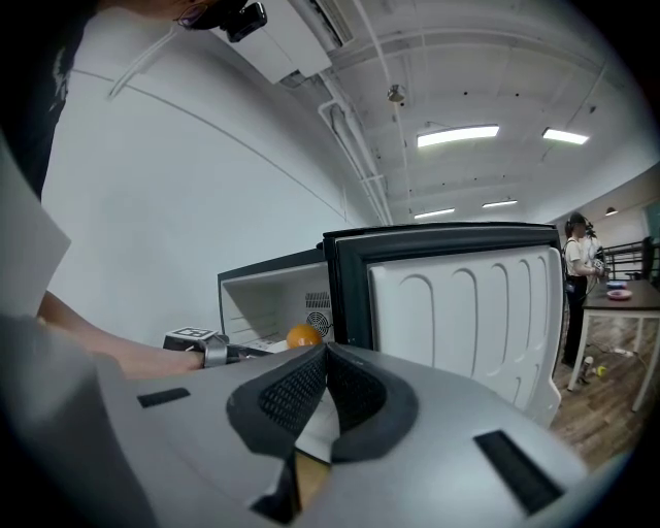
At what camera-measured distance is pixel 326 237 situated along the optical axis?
0.157 m

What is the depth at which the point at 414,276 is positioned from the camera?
14.1 cm

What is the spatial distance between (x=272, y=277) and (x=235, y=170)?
0.836 meters

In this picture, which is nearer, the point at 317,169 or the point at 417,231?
the point at 417,231

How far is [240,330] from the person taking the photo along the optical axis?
39.9 cm

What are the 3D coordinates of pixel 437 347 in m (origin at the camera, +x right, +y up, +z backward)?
(0.111, -0.086, -0.131)

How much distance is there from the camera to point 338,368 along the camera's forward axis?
0.092 meters

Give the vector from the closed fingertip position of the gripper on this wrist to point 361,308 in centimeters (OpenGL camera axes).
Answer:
(3.5, 1.2, -3.0)

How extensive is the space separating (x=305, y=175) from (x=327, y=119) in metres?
0.613

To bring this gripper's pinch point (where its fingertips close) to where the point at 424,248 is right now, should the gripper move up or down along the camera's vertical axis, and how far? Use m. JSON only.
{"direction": "up", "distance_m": 0.069}

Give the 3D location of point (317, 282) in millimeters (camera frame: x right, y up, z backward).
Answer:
(-40, -55, -463)

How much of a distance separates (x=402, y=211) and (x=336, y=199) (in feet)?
9.290

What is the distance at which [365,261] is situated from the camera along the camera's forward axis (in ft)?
0.470

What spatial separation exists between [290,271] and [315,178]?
160.9 centimetres

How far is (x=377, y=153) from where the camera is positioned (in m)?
2.423

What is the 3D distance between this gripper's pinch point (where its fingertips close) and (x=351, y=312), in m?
0.041

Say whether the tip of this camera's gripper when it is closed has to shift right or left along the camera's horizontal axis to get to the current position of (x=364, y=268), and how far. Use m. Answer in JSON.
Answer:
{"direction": "right", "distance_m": 0.039}

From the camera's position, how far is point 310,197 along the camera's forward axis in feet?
4.766

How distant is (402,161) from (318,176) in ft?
6.914

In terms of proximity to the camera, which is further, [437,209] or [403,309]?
[437,209]

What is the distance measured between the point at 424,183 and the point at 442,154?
3.183ft

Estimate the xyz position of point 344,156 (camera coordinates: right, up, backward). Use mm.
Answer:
(231, 1699, -2167)

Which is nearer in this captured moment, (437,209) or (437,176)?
(437,176)

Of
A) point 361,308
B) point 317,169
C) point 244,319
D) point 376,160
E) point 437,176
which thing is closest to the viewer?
point 361,308

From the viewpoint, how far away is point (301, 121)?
136.8 cm

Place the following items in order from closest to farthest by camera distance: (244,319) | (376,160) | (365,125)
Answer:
1. (244,319)
2. (365,125)
3. (376,160)

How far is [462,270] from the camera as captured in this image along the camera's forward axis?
0.136m
